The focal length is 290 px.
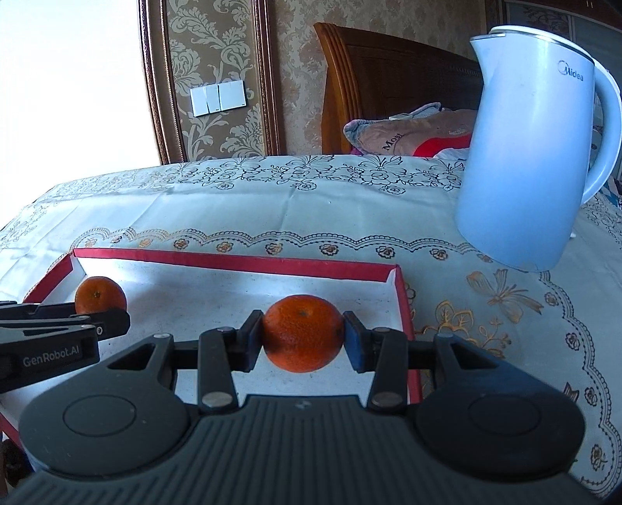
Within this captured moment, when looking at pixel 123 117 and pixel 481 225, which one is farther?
pixel 123 117

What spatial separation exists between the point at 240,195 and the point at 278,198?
0.182ft

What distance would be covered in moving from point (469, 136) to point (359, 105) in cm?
50.8

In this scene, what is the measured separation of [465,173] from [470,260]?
0.103 meters

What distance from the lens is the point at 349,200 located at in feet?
1.142

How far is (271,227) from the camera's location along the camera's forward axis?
0.310 m

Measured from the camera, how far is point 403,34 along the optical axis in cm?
114.8

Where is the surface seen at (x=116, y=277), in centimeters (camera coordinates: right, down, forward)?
(-18.1, 3.1, 24.1)

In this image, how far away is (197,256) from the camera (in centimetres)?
22.1

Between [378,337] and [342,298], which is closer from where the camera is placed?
[378,337]

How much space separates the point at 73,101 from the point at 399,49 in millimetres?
1336

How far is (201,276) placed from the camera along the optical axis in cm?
22.3

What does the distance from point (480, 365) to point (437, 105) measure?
62.25 inches

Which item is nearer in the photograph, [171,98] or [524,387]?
[524,387]

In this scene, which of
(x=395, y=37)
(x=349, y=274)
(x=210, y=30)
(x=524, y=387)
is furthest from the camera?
(x=395, y=37)

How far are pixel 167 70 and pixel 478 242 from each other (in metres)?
0.838

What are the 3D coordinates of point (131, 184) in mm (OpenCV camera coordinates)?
(-323, -115, 472)

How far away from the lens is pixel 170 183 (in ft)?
1.463

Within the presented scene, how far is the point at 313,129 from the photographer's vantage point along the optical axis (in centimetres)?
110.0

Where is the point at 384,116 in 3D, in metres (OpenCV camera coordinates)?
(0.348, -0.547, 1.108)

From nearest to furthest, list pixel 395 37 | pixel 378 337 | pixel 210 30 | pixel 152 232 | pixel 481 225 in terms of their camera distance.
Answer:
pixel 378 337 < pixel 481 225 < pixel 152 232 < pixel 210 30 < pixel 395 37

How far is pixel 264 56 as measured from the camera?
795 millimetres

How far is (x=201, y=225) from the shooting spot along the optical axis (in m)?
0.326
